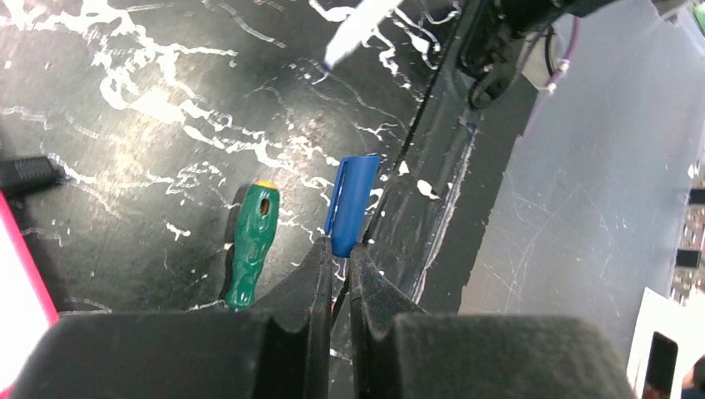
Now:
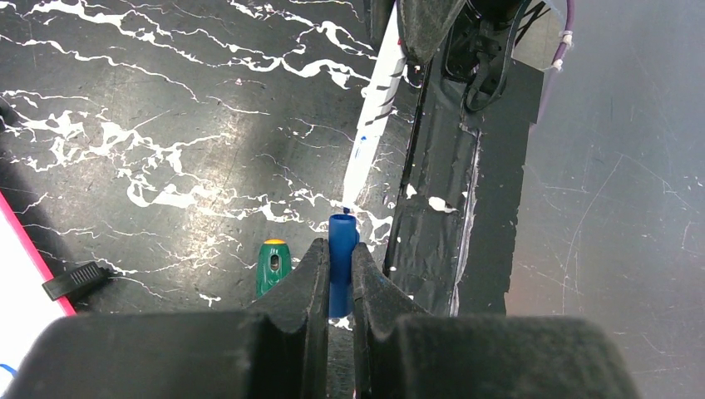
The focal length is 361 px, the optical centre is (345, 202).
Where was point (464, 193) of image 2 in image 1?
[449, 184]
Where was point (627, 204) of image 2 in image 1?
[572, 229]
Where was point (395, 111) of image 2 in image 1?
[407, 85]
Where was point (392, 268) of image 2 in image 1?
[371, 241]
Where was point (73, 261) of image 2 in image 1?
[12, 150]
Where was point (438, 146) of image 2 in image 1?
[437, 132]
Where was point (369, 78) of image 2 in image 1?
[391, 43]
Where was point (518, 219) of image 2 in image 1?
[489, 220]
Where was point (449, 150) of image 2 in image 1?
[446, 138]
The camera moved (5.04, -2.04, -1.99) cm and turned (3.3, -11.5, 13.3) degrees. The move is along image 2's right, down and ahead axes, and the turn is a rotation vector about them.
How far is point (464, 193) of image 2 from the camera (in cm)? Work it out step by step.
Match in image 1: (449, 184)
Lens distortion: small
Corrected for the turn = (449, 184) rotated by (-3.3, 11.5, -13.3) degrees = (527, 170)
Shift in x = 527 - 464 = 63 px
Pixels from centre = 527 - 345 = 182 px
Depth = (focal length * move right - pixels from centre * move ahead) / shift = (361 * 5.04 - 182 * (-1.99)) / 63 = (1819.44 - (-362.18)) / 63 = 2181.62 / 63 = 34.6 cm
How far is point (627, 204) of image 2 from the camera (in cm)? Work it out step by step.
Match in image 1: (572, 229)
Lens distortion: small
Corrected for the turn = (572, 229) rotated by (-3.3, 11.5, -13.3) degrees = (692, 185)
Shift in x = 692 - 627 = 65 px
Pixels from centre = 692 - 345 = 347 px
Depth = (focal length * move right - pixels from centre * move ahead) / shift = (361 * 5.04 - 347 * (-1.99)) / 65 = (1819.44 - (-690.53)) / 65 = 2509.97 / 65 = 38.6 cm
